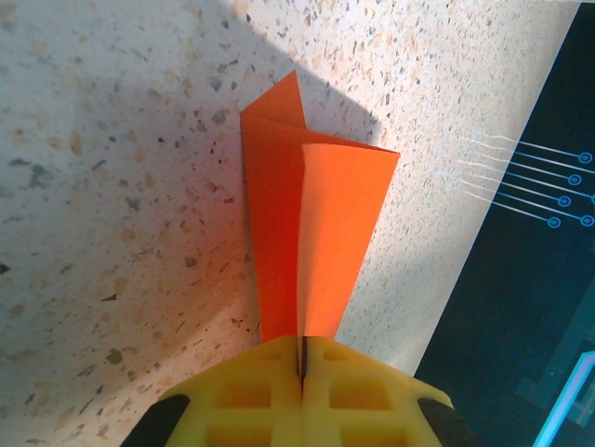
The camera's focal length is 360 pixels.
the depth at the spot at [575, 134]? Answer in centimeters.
~58.3 centimeters
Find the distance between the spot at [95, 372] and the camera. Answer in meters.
~0.078 meters
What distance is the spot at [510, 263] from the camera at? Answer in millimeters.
~619 millimeters
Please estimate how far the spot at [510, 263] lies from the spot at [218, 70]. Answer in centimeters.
~67.4 centimeters
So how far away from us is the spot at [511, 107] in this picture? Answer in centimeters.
~37.6 centimeters
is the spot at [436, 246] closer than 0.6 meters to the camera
Yes
